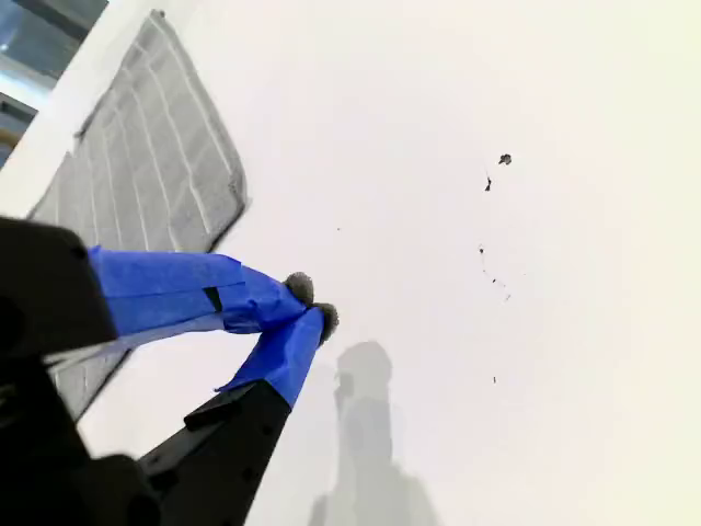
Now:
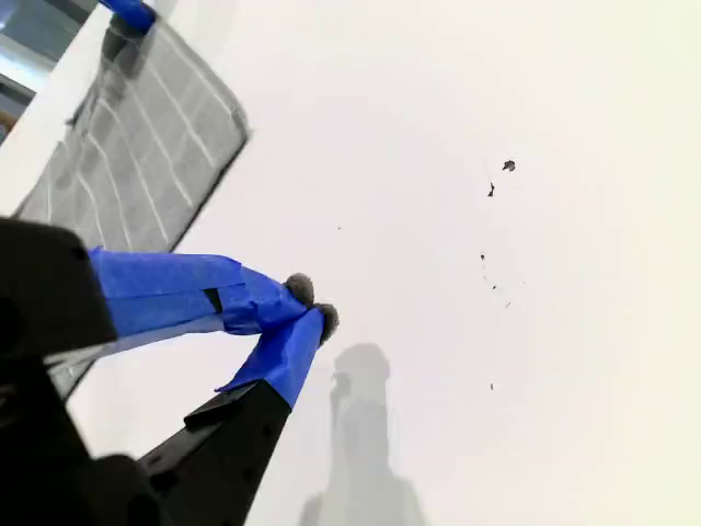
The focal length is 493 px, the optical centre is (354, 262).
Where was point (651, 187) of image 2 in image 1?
[645, 175]
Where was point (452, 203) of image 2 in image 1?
[450, 199]
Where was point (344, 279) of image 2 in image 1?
[345, 280]
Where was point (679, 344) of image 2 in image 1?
[679, 329]
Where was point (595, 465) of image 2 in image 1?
[599, 453]
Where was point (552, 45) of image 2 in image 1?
[543, 39]
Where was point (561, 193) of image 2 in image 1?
[556, 184]
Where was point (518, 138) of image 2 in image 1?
[512, 132]
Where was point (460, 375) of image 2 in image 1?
[462, 369]
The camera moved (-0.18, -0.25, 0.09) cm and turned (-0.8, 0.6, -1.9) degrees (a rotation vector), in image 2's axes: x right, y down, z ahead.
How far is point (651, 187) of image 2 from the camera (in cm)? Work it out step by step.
In image 1: (645, 175)
Lens distortion: small
Corrected for the turn = (645, 175) rotated by (0.8, -0.6, 1.9) degrees = (642, 178)
Shift in x = 642 - 651 = -9 px, too small to triangulate
Estimated depth ≈ 12.0 cm
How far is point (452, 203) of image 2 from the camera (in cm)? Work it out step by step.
In image 1: (450, 199)
Lens distortion: small
Corrected for the turn = (450, 199) rotated by (0.8, -0.6, 1.9) degrees = (447, 195)
Shift in y = 195 - 203 = -8 px, too small to triangulate
Estimated depth ≈ 15.9 cm
